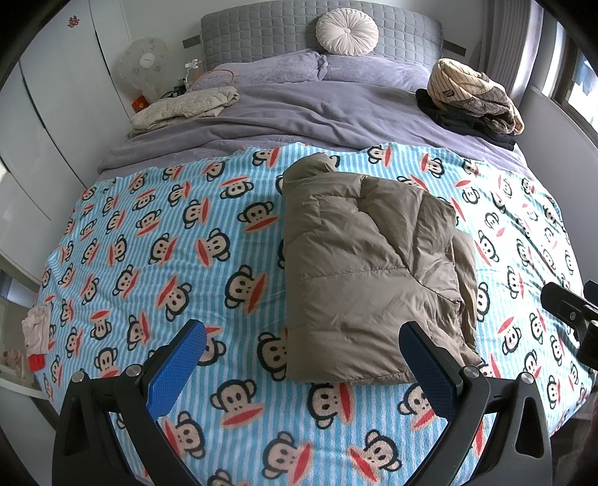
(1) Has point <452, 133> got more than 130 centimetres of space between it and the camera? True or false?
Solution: False
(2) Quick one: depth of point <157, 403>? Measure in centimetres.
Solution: About 5.9 centimetres
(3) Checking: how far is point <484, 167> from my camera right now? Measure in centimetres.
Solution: About 49.5 centimetres
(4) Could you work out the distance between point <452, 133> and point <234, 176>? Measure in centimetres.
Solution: About 73.5 centimetres
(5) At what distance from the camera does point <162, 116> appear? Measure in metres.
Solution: About 0.645 metres
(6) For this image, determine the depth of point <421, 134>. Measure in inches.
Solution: About 23.4 inches
